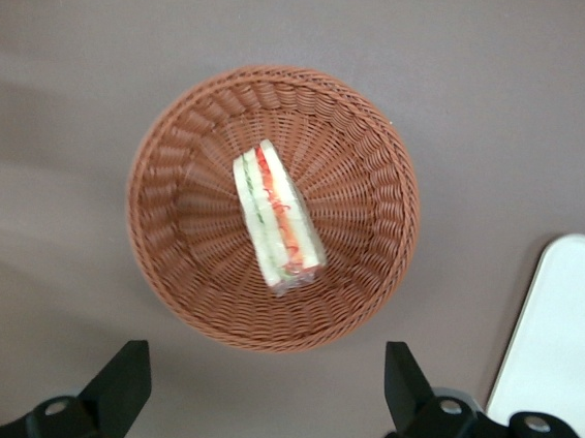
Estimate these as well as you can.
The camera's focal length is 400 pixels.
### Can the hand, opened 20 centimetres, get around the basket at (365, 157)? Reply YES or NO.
NO

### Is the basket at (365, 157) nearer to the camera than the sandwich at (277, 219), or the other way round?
the sandwich

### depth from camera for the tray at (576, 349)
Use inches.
~19.1 inches

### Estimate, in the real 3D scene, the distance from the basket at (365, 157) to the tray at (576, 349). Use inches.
~14.0 inches

